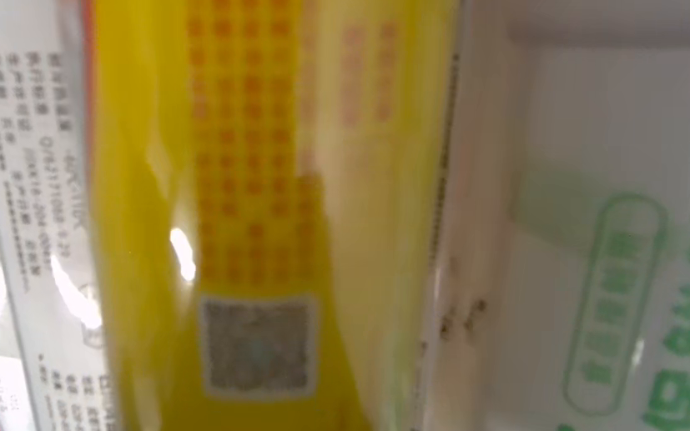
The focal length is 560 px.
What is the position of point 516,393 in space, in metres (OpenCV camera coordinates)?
(0.024, 0.024, 0.092)

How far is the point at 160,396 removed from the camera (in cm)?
6.0

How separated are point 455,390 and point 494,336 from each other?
1.5cm

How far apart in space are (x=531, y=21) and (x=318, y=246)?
40 millimetres

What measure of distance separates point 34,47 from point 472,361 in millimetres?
82

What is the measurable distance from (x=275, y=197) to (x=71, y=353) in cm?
7.4

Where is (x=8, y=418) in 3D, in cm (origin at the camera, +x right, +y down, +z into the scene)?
(-11.0, 6.2, 17.5)

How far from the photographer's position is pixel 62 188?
3.47 inches

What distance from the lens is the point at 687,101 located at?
6.8 cm

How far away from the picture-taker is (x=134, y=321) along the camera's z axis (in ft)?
0.187

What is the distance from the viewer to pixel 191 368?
0.058 m

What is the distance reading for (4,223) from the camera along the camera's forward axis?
0.301 ft

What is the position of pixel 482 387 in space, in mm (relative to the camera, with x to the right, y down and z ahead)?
(20, 24, 96)

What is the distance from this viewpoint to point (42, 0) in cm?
7.4

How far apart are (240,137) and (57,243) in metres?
0.061

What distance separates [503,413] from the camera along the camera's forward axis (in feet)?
0.311

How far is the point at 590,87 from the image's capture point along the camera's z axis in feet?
0.233

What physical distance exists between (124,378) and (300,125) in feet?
0.112
